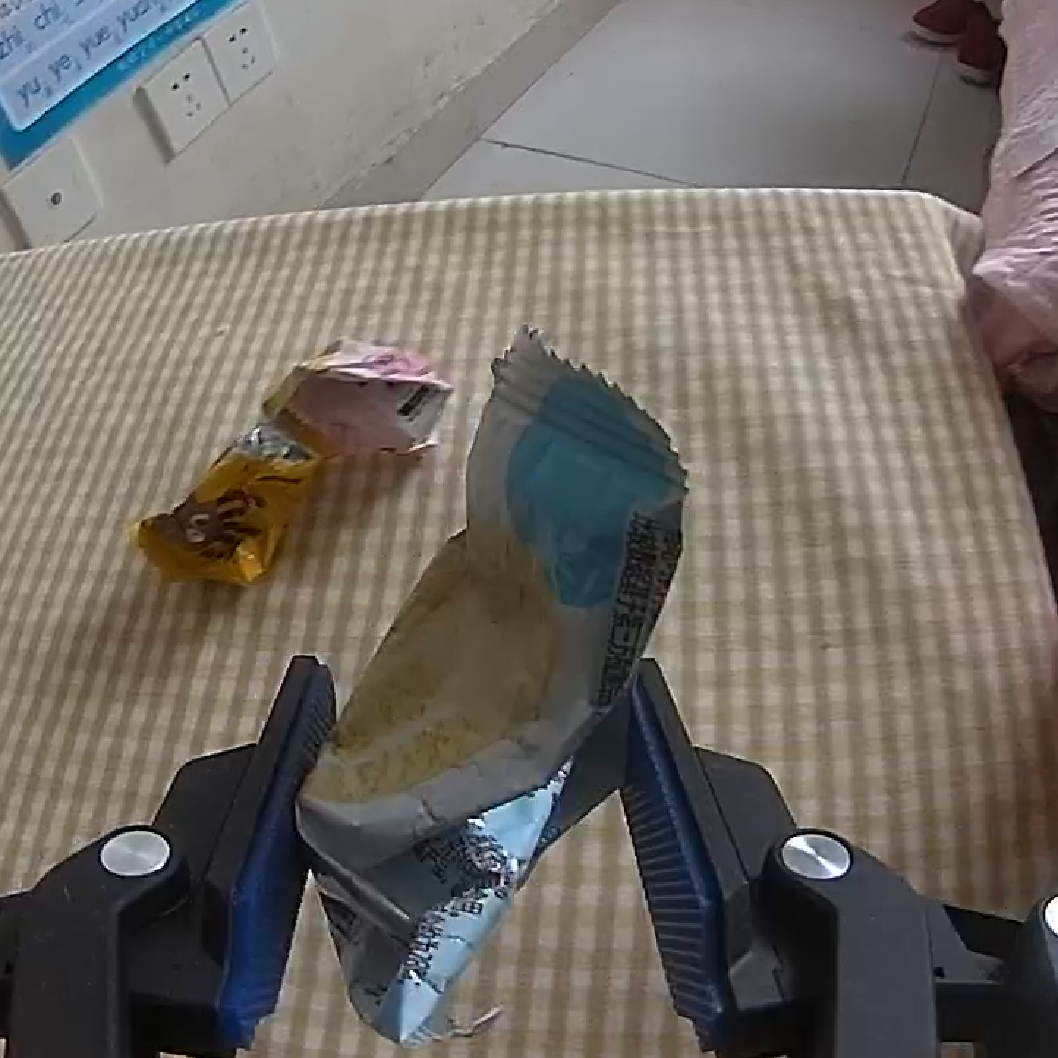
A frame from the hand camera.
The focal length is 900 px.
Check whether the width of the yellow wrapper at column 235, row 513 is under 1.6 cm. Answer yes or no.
No
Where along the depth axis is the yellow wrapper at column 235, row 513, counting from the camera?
Roughly 30.6 cm
